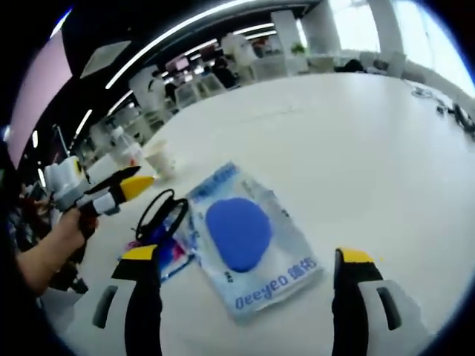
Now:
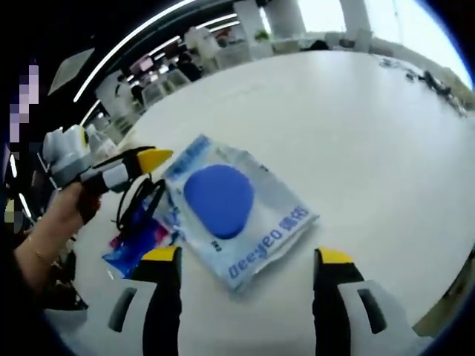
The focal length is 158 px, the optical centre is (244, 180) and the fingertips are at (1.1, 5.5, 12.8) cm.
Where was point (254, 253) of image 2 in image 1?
[261, 292]
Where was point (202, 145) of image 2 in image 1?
[229, 173]
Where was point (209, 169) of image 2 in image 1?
[233, 201]
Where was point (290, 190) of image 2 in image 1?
[305, 241]
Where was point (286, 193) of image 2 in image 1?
[301, 242]
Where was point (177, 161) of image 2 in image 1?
[203, 184]
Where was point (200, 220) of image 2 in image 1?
[217, 249]
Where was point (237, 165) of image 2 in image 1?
[260, 202]
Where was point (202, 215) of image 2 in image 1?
[221, 246]
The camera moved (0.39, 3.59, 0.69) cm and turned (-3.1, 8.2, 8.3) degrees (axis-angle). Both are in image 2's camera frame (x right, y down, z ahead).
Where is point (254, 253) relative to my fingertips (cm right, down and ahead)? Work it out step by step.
In image 1: (261, 292)
Lens distortion: too large to triangulate
Estimated depth ≈ 12.0 cm
Right of the camera ≈ 0.8 cm
Down from the camera ≈ 6.0 cm
From the fingertips = (right, down, depth) - fingertips = (0.8, 6.0, 12.0) - (1.1, 5.5, 12.8) = (-0.3, 0.5, -0.8) cm
Is that point where the fingertips would close? yes
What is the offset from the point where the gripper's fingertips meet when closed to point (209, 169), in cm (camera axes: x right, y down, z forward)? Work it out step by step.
In image 1: (233, 201)
Lens distortion: small
With the camera's turn undone = (233, 201) rotated by (3.1, -8.2, -8.3) degrees = (213, 196)
Shift in y = 196 - 169 = 27 px
Pixels from centre = 196 - 180 = 16 px
Depth = (focal length × move down - pixels from centre × move ahead) / shift = (158 × 3.59 - 16 × 0.69) / 27 = (567.22 - 11.04) / 27 = 556.18 / 27 = 20.6 cm
Right of the camera ≈ -4.7 cm
Down from the camera ≈ -1.5 cm
From the fingertips = (right, down, depth) - fingertips = (-4.7, -1.5, 20.6) - (1.1, 5.5, 12.8) = (-5.8, -7.0, 7.8) cm
Is that point where the fingertips would close? no
